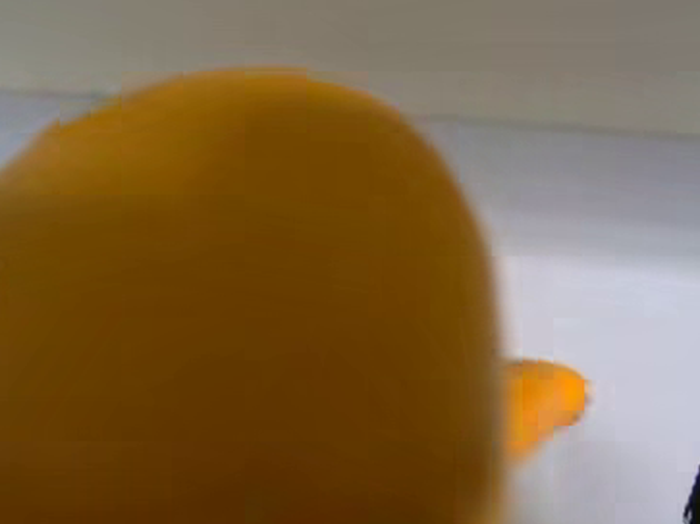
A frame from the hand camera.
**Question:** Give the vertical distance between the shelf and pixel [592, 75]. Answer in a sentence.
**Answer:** Its height is 2.5 centimeters.

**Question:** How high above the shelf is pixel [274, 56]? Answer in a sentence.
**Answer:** It's 2.6 centimeters up.

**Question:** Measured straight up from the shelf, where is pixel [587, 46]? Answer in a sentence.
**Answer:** It's 3.5 centimeters up.

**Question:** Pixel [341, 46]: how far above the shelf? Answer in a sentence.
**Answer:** Its height is 3.2 centimeters.

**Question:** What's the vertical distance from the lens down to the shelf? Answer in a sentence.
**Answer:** The camera is at 16.4 centimeters.

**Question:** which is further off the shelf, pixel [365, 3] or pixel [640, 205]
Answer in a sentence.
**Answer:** Pixel [365, 3] is higher.

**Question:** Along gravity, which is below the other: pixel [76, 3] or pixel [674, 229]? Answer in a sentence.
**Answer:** Pixel [674, 229] is lower.

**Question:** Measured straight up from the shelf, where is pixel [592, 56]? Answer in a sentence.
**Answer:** Its height is 3.2 centimeters.

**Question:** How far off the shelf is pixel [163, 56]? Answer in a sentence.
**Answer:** It's 2.4 centimeters up.

